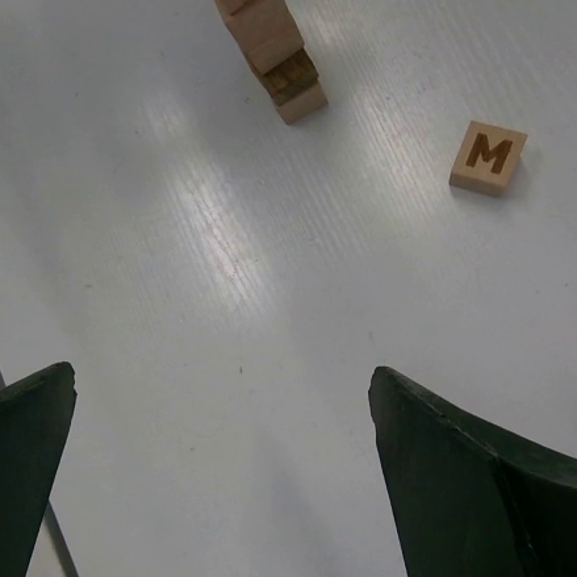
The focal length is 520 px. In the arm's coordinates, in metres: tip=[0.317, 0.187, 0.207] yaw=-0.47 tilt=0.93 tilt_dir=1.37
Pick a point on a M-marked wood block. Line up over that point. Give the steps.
M-marked wood block: at (489, 151)
Where the gripper would land: (334, 343)
Error right in the image ≈ 0.088 m
Error up in the image ≈ 0.105 m
Image right, in the arm's axes = (cos(yaw), sin(yaw)) = (cos(-0.47), sin(-0.47)) = (0.892, -0.453)
Image up, in the arm's axes = (-sin(yaw), cos(yaw)) = (0.453, 0.892)
Move = error right × image right + error up × image up = 0.088 × (0.892, -0.453) + 0.105 × (0.453, 0.892) = (0.126, 0.054) m
New position = tip + move = (0.317, 0.187) + (0.126, 0.054) = (0.443, 0.241) m
Distance to move = √(0.126² + 0.054²) = 0.137 m
Already lined up (within 0.02 m)? 0.137 ≥ 0.02, so no
